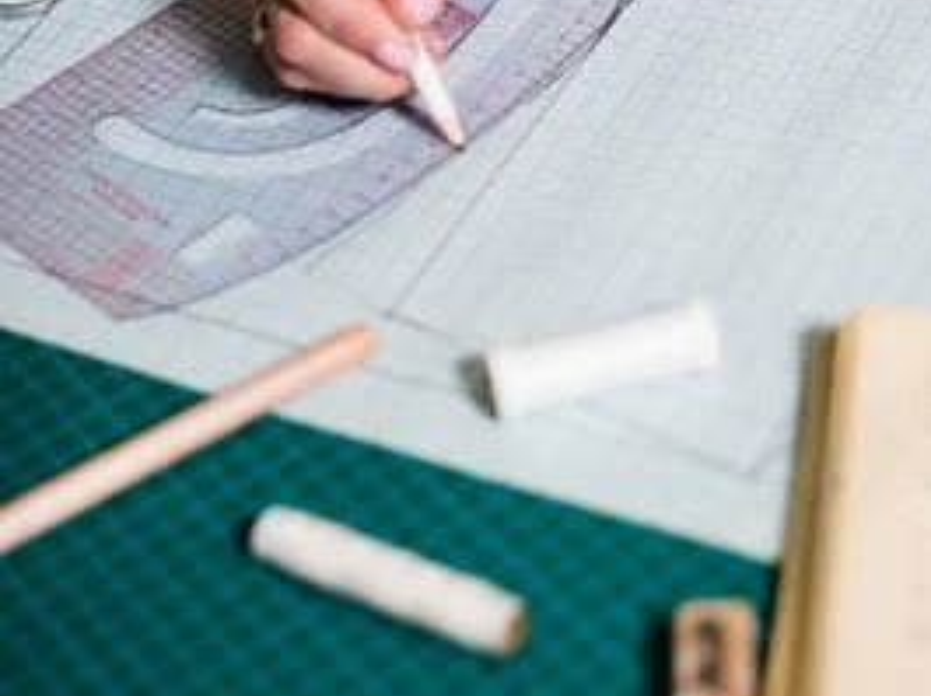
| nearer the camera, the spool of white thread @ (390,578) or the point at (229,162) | The spool of white thread @ (390,578). |
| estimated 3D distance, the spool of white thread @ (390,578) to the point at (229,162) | 19.7 cm. |
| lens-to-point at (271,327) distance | 99.2 cm. |
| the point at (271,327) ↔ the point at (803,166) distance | 17.1 cm. |
